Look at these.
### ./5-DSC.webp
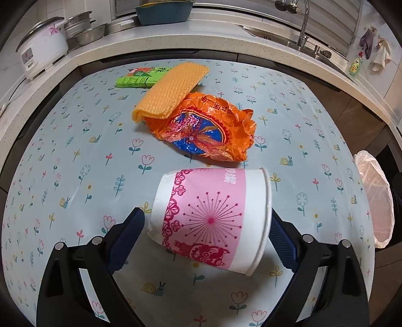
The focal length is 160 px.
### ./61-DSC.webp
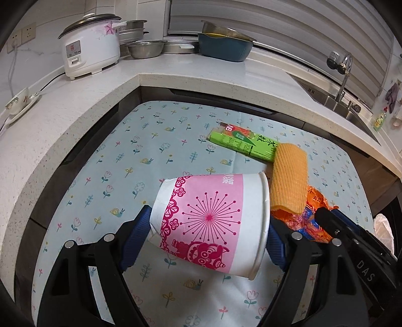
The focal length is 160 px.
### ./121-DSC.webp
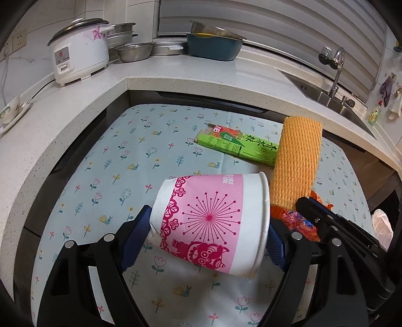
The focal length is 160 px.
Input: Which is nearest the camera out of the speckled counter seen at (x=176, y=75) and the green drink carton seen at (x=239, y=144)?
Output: The green drink carton is nearer the lens.
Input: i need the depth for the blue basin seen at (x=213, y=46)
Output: I'd estimate 50.0cm.
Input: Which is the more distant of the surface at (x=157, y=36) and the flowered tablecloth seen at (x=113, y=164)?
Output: The surface at (x=157, y=36) sits farther back.
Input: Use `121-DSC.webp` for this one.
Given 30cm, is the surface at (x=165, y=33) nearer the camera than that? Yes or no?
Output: no
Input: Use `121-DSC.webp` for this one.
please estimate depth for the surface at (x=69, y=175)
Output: 21.3cm, roughly.
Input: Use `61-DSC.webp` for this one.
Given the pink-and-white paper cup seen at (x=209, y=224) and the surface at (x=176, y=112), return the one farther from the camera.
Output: I think the surface at (x=176, y=112).
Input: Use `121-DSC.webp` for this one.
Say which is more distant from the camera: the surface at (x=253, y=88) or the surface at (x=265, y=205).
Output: Looks like the surface at (x=253, y=88).
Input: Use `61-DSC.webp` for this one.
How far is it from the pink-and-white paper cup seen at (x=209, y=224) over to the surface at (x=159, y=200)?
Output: Around 4.3cm.
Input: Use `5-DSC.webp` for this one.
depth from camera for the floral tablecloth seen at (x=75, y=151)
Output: About 16.6cm from the camera.
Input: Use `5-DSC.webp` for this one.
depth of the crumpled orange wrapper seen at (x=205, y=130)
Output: Maybe 17.3cm.
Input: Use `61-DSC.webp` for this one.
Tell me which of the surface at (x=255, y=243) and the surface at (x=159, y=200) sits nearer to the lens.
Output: The surface at (x=255, y=243).
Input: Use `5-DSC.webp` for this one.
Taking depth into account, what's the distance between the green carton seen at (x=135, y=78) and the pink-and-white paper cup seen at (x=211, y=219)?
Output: I get 27.4cm.
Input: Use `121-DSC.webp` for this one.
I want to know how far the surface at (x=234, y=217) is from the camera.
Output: It's about 9.4cm away.
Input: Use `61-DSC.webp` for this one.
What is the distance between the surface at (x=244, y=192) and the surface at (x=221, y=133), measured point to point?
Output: Around 19.9cm, point to point.
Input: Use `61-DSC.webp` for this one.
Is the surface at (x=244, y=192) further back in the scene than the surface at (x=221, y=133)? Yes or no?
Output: no
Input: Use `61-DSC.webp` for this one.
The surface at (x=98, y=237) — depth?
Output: About 15.5cm.
